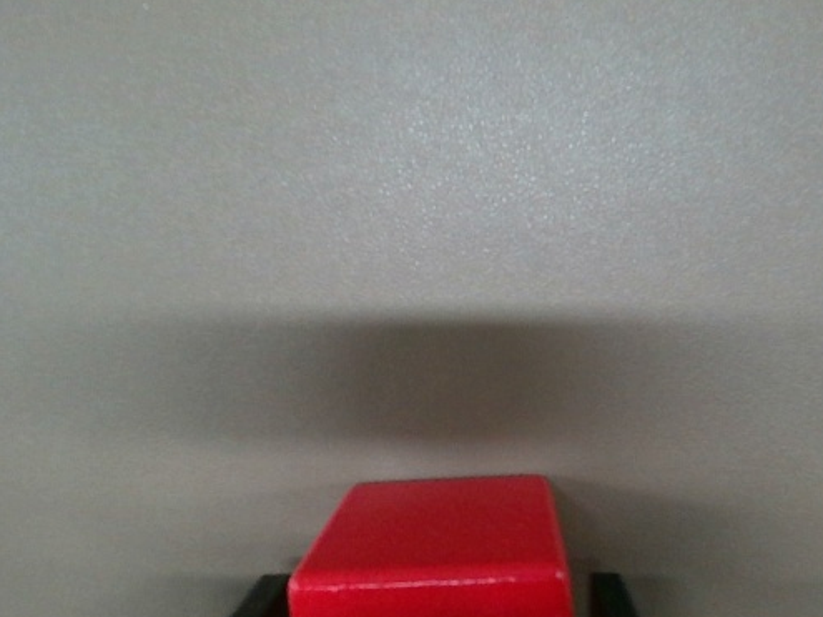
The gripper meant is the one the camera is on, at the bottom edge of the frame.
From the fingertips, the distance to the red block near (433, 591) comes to 5.9 centimeters.
